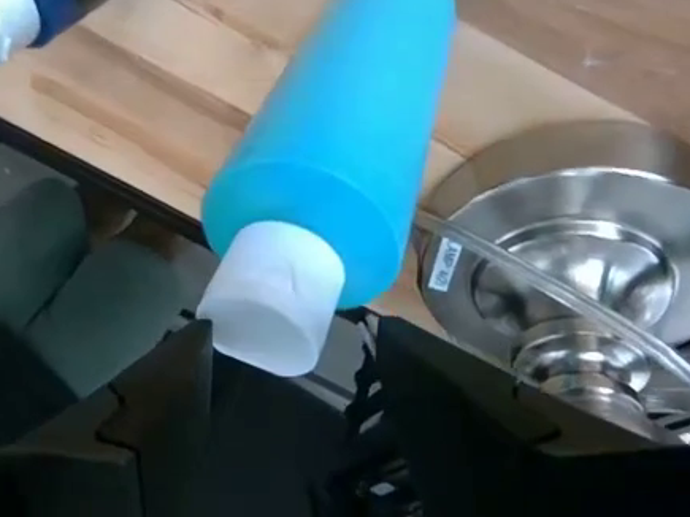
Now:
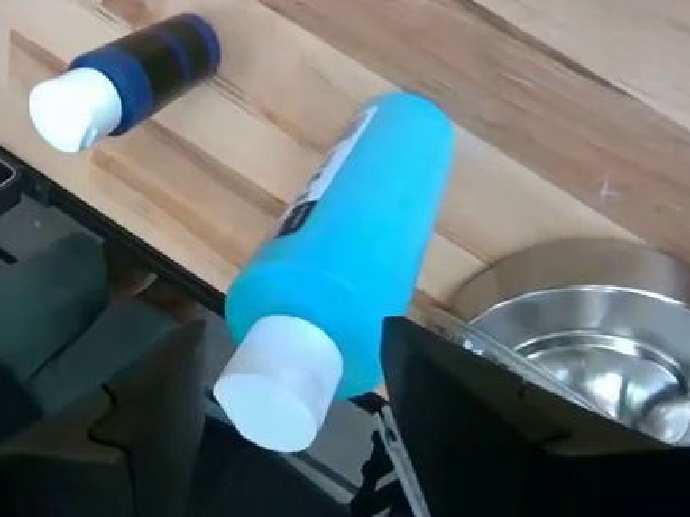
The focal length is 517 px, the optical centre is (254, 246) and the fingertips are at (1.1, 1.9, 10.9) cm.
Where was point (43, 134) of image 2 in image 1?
out of view
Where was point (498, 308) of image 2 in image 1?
[478, 201]
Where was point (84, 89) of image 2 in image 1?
out of view
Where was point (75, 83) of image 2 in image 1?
out of view
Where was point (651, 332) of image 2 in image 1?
[634, 213]
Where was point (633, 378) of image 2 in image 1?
[615, 262]
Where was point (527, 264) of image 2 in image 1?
[507, 153]
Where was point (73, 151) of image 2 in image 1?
out of view
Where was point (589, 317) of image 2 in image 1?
[571, 204]
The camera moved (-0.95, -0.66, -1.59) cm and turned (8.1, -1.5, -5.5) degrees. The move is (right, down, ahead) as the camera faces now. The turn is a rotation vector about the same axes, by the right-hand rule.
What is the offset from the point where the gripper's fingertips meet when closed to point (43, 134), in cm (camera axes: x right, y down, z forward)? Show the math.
Match in image 1: out of view, so can't triangulate
Estimated depth: about 18.9 cm
Right of the camera = (x - centre x) * depth / focal length = (43 - 254) * 18.9 / 517 = -7.7 cm
Down from the camera = (y - centre y) * depth / focal length = (134 - 246) * 18.9 / 517 = -4.1 cm
Offset = (right, down, depth) - fingertips = (-7.7, -4.1, 18.9) - (1.1, 1.9, 10.9) = (-8.8, -6.0, 8.0) cm
Is that point where the fingertips would close? no
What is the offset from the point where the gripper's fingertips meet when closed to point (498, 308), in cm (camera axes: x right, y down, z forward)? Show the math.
Match in image 1: (478, 201)
Lens distortion: small, but the parallax is too slight for a reliable depth
Estimated depth: about 22.4 cm
Right of the camera = (x - centre x) * depth / focal length = (498 - 254) * 22.4 / 517 = 10.6 cm
Down from the camera = (y - centre y) * depth / focal length = (308 - 246) * 22.4 / 517 = 2.7 cm
Offset = (right, down, depth) - fingertips = (10.6, 2.7, 22.4) - (1.1, 1.9, 10.9) = (9.5, 0.8, 11.5) cm
Is that point where the fingertips would close? no
